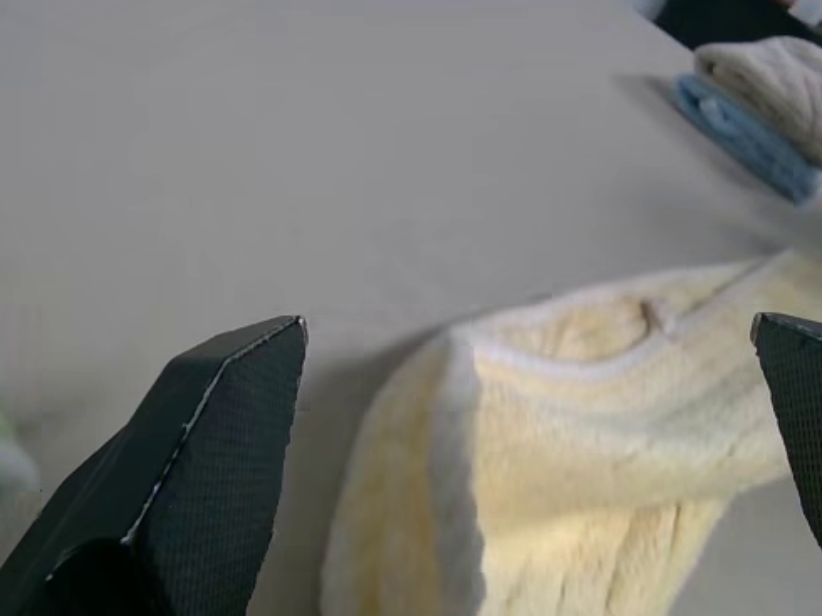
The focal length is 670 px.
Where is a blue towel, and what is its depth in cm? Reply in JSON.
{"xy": [764, 151], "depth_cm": 57.3}
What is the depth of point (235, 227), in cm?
23.7
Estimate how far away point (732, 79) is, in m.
0.577
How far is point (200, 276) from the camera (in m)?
0.214
